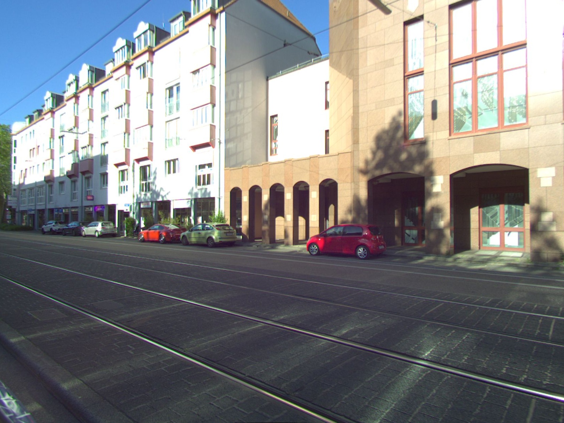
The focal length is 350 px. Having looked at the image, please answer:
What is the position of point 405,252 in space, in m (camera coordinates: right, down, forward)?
(5.36, 1.75, 15.37)

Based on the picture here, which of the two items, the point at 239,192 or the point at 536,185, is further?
the point at 239,192

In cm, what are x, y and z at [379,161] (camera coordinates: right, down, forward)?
(459, -232, 1678)

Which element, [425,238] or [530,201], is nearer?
[530,201]

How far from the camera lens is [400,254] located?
15029 mm

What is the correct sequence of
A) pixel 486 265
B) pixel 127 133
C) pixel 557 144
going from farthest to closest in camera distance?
pixel 127 133
pixel 557 144
pixel 486 265

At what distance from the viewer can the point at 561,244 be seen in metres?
12.4

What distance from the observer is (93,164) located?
38.0m

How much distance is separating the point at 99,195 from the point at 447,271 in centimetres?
3631

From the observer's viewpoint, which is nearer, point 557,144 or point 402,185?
point 557,144

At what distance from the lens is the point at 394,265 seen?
36.9ft

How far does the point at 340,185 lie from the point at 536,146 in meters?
8.14

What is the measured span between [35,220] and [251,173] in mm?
58625

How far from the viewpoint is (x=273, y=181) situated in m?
21.1

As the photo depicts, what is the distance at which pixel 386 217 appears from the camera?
64.6ft

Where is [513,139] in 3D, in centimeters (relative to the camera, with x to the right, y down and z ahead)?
(867, -263, 1338)

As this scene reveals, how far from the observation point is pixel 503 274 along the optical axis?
9.49 m

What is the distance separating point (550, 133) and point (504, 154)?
4.94ft

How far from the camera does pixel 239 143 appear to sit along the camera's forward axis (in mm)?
25130

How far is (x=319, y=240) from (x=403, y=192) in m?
6.37

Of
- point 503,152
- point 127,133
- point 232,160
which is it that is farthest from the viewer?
point 127,133

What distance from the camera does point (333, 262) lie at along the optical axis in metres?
11.6

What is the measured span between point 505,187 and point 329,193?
1002 cm
